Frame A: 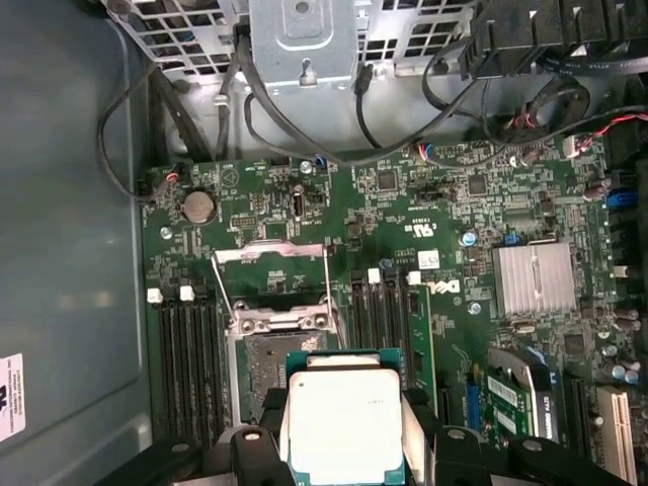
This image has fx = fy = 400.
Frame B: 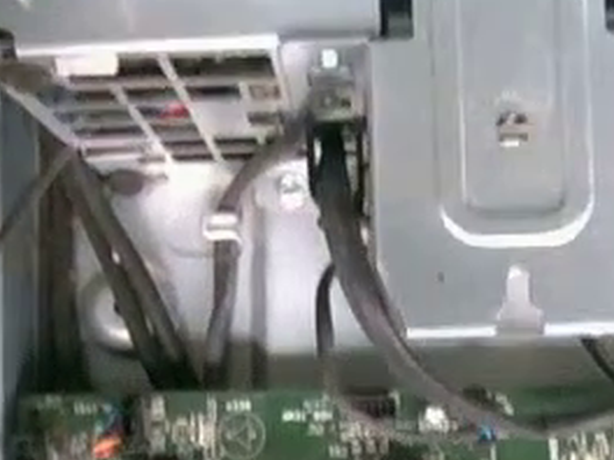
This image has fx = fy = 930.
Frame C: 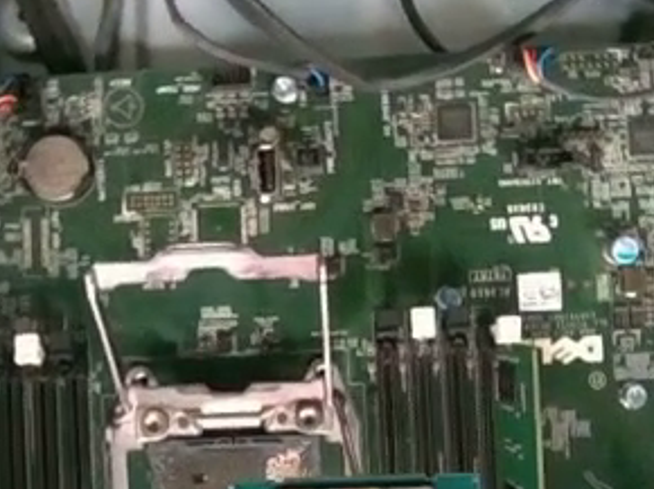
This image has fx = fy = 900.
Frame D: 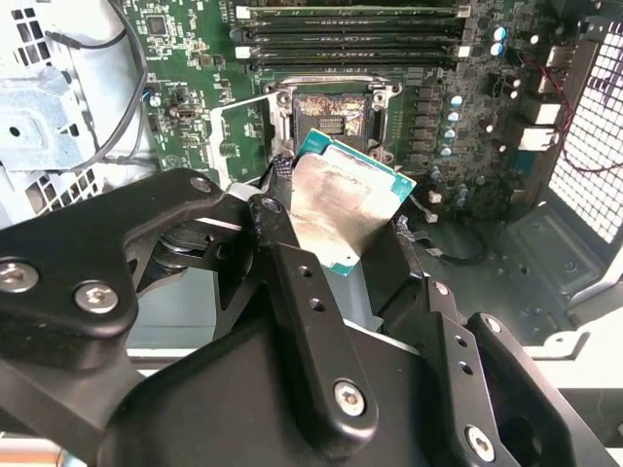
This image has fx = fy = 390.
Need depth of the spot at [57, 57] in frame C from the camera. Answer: 28.7 cm.
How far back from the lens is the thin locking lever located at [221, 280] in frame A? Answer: 25.4 cm.
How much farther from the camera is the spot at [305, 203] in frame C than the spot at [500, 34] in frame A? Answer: 8.8 cm.
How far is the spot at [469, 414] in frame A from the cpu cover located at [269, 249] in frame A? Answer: 16.3 cm.
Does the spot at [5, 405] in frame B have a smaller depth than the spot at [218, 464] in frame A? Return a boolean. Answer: False
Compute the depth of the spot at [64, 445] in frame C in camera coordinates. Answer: 26.9 cm.
